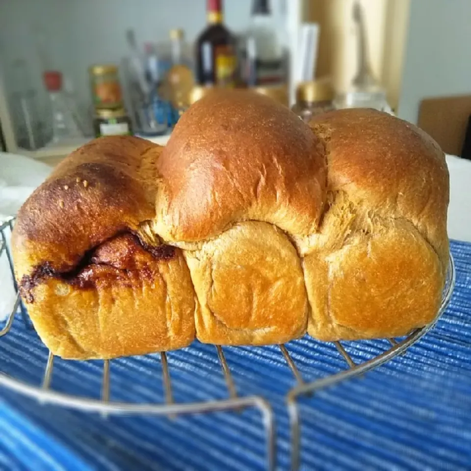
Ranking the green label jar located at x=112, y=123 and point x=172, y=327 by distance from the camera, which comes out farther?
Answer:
Looks like the green label jar located at x=112, y=123.
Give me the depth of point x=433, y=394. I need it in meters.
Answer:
The camera is 0.80 m from point x=433, y=394.
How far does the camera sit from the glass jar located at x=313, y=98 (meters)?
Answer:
I'd say 1.23 m.
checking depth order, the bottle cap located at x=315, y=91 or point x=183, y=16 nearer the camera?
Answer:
The bottle cap located at x=315, y=91 is nearer the lens.
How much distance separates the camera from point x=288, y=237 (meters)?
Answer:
I'd estimate 0.78 m.
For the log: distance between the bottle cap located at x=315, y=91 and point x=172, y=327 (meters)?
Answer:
That's roughly 0.59 m.
